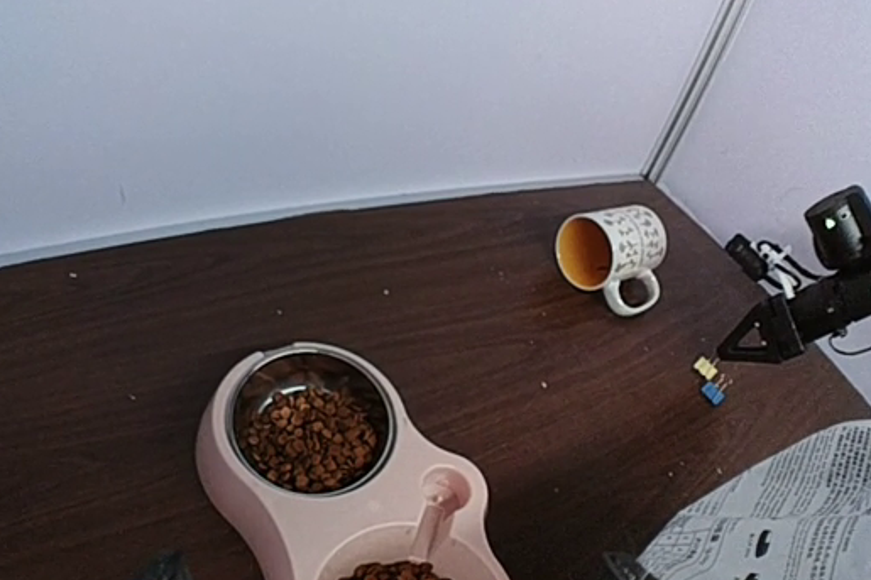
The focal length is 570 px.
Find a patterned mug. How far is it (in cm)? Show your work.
Position in the image: (604, 247)
Edges: (610, 208), (610, 308)
Apparent size = 308 − 208 = 100 px
Actual size ≈ 11.3 cm
Depth = focal length × actual size ÷ apparent size = 570 × 11.3 ÷ 100 = 64.4 cm
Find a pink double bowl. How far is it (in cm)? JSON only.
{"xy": [416, 509], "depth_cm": 35.1}
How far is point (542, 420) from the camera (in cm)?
49.1
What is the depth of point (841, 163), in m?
0.658
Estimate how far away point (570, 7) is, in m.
0.633
